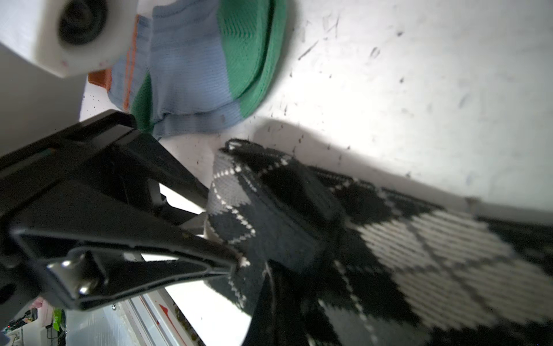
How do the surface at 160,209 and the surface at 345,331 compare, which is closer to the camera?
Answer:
The surface at 345,331.
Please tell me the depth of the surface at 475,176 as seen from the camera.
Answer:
6.0 centimeters.
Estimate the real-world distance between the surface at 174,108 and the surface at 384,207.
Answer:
15.9 centimeters.
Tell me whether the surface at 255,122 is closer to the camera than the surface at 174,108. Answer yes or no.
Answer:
Yes.
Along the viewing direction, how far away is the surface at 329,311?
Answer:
7.8 centimeters.
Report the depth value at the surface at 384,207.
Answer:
6.6 centimeters.
